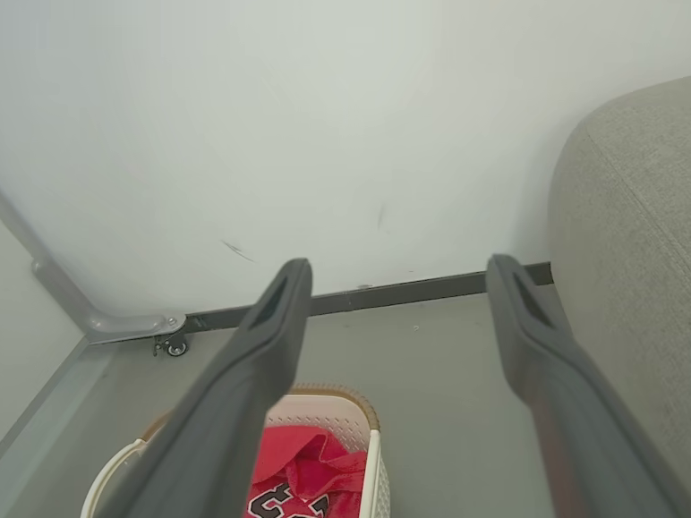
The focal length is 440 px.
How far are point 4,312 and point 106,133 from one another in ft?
1.14

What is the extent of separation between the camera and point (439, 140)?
57.1cm

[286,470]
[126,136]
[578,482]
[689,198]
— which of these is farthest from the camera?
[126,136]

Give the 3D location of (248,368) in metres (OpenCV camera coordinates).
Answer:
(-0.018, 0.020, 0.080)

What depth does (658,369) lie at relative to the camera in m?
0.26

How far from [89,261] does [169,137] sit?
31.0cm

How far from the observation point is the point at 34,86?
61.4cm

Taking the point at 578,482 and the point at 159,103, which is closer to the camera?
the point at 578,482

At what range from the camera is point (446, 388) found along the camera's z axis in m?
0.61

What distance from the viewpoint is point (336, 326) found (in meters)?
0.78

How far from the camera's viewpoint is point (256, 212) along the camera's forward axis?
0.68 metres

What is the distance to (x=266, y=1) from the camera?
20.01 inches

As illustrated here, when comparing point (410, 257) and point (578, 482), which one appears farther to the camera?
point (410, 257)

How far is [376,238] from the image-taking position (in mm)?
678

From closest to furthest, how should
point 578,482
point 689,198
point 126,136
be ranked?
1. point 578,482
2. point 689,198
3. point 126,136

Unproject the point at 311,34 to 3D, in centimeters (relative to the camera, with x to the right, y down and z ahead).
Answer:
(-3.8, -25.8, 52.1)

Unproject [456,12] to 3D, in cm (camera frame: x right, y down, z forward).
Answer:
(12.1, -26.8, 48.1)

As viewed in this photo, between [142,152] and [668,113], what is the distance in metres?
0.63

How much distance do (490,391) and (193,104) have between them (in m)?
0.55

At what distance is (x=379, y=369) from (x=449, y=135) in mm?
357

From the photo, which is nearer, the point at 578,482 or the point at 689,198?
the point at 578,482

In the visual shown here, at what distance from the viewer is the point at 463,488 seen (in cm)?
49.0

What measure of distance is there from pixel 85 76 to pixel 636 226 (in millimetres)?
652
